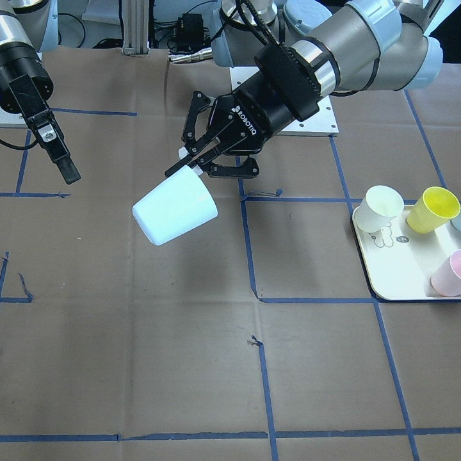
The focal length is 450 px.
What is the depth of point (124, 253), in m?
0.902
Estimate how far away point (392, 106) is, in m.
1.152
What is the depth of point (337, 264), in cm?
91.2
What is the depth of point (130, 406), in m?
0.757
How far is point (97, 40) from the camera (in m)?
2.228
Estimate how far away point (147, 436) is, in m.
0.736
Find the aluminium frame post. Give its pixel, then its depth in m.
(136, 13), 1.092 m
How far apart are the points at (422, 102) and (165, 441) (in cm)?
104.6
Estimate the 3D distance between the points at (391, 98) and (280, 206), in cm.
48.1
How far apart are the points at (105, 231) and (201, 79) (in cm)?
49.2
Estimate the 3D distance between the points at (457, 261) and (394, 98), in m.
0.498
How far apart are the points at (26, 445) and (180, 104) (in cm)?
81.3
